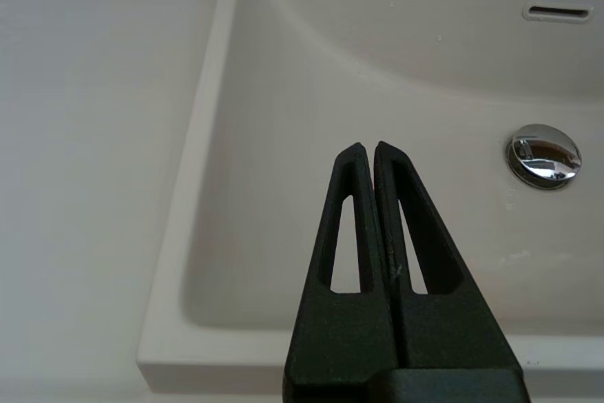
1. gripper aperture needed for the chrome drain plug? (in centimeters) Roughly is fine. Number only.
7
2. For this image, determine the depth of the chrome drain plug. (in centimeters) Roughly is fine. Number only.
43
